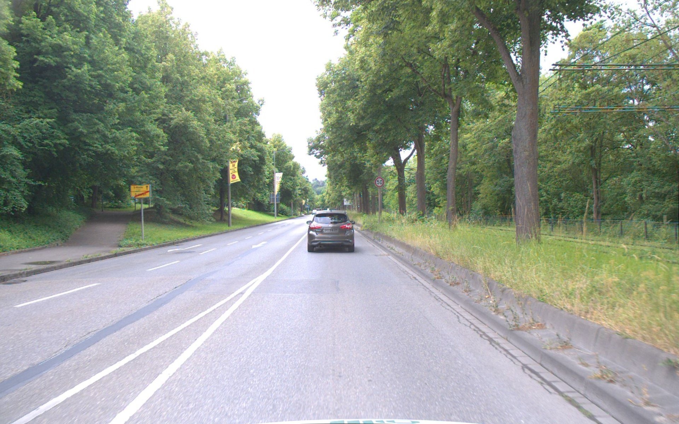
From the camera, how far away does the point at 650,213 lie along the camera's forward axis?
3365cm

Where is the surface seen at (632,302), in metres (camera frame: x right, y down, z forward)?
(2.70, 0.84, 5.37)

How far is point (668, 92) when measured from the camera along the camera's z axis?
1153 inches

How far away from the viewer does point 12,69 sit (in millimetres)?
16843

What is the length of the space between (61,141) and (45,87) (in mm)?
3680

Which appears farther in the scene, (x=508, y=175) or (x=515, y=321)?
(x=508, y=175)

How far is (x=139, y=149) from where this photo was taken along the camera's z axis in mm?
29327

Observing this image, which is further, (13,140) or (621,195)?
(621,195)

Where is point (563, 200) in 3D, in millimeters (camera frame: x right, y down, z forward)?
(17100, -627, 44746)

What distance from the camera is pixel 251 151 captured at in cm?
5772

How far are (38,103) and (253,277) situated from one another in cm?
1761

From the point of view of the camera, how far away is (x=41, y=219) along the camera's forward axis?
1241 inches

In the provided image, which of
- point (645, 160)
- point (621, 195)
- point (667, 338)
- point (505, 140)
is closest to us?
point (667, 338)

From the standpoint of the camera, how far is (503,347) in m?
6.50

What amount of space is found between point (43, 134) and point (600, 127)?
31.3m

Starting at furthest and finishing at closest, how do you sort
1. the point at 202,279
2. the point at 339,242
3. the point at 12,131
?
1. the point at 12,131
2. the point at 339,242
3. the point at 202,279

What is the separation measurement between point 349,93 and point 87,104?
13.3 metres

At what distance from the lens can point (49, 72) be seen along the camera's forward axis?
84.1ft

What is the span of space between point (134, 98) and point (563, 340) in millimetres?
27288

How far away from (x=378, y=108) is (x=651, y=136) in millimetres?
17070

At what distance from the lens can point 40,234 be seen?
80.6 ft

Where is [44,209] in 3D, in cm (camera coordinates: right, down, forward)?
(-1945, 8, 3692)

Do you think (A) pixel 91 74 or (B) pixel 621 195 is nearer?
(A) pixel 91 74
